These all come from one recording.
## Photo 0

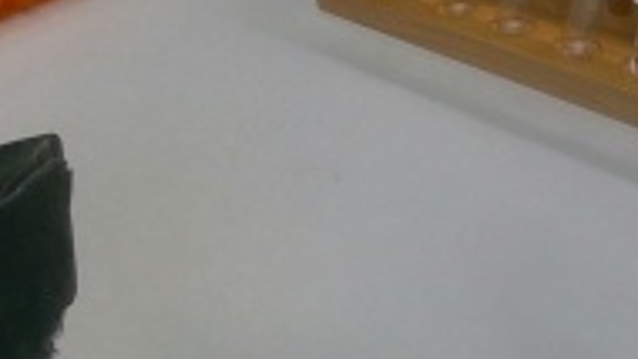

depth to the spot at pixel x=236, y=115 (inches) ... 12
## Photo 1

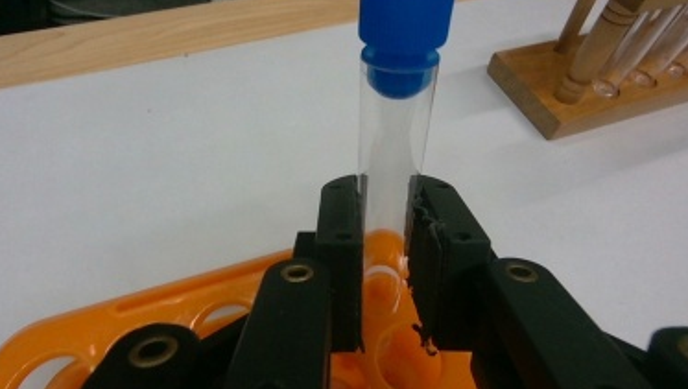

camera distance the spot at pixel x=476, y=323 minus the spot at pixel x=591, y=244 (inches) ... -4
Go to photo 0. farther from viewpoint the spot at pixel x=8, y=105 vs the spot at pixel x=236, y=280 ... spot at pixel x=8, y=105
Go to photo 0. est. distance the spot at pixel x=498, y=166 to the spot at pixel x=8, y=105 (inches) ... 8
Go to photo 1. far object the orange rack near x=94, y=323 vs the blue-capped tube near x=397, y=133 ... orange rack
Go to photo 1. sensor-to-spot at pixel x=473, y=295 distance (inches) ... 3
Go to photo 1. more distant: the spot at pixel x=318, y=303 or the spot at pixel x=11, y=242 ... spot at pixel x=11, y=242
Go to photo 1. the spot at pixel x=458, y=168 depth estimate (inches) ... 8
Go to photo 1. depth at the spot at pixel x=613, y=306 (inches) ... 7
